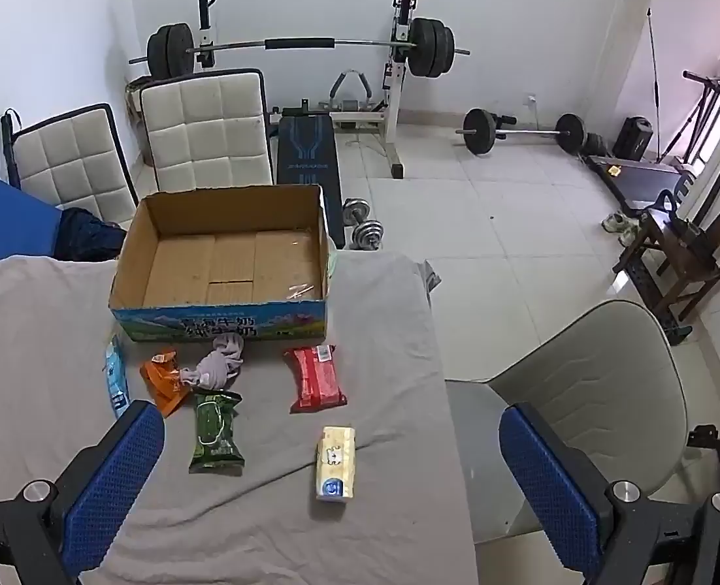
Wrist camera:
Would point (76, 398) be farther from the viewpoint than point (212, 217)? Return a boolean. False
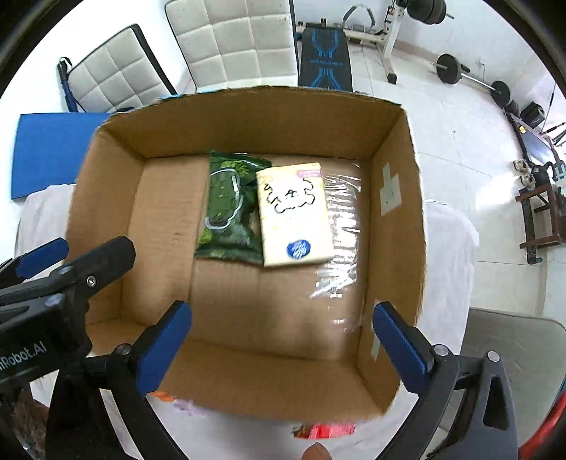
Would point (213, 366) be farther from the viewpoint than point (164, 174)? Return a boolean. False
